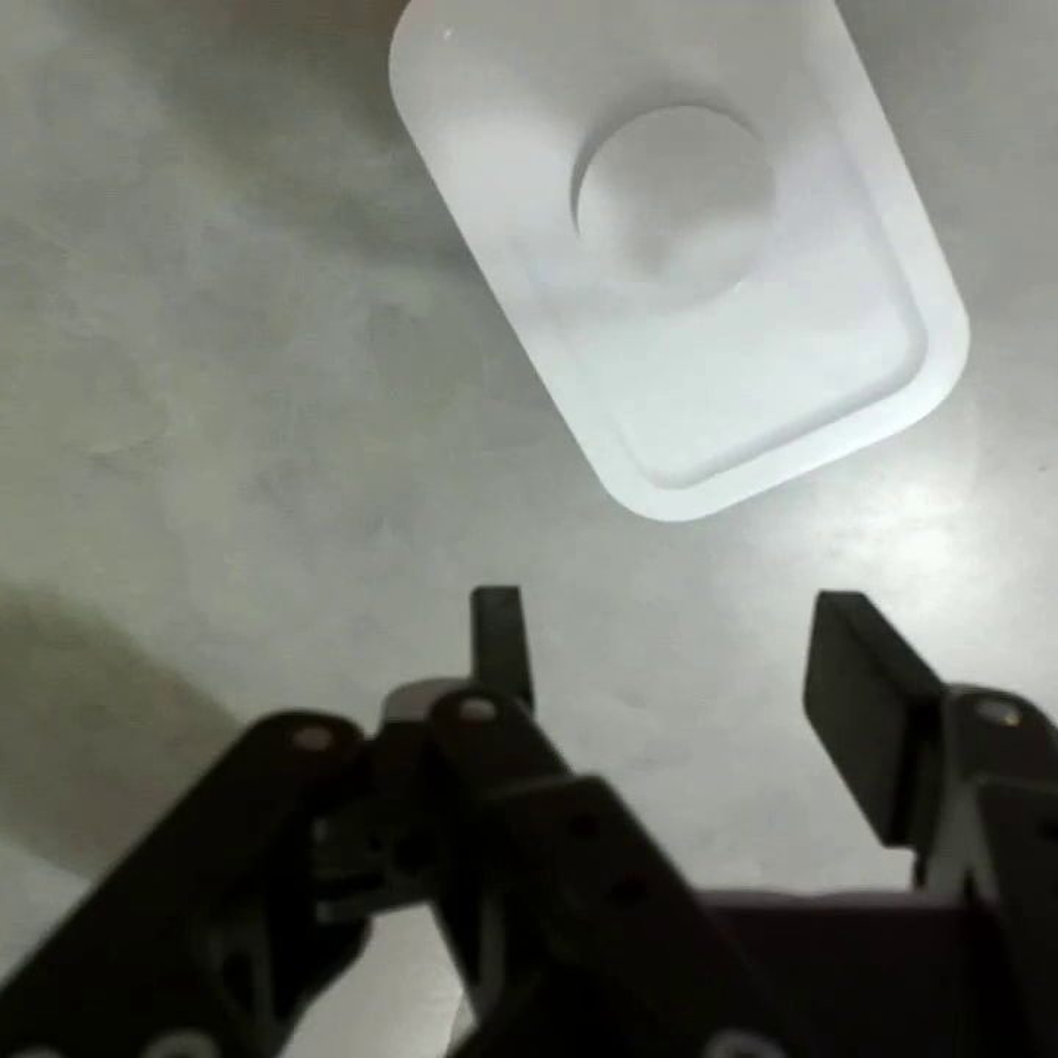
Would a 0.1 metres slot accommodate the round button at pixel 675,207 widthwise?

Yes

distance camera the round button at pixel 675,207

30.4 centimetres

